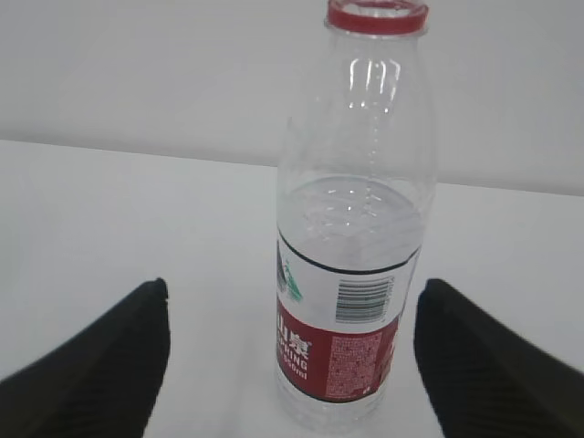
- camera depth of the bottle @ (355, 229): 6 inches.
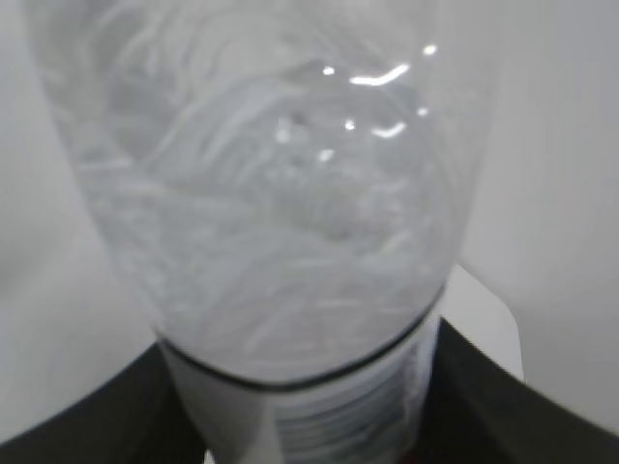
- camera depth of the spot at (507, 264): 21 inches.
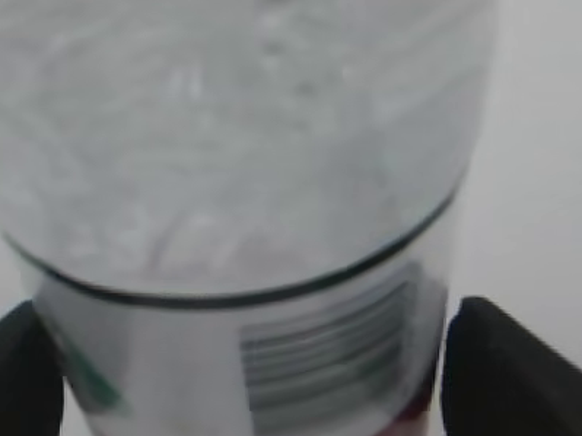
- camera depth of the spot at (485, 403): 4 inches.
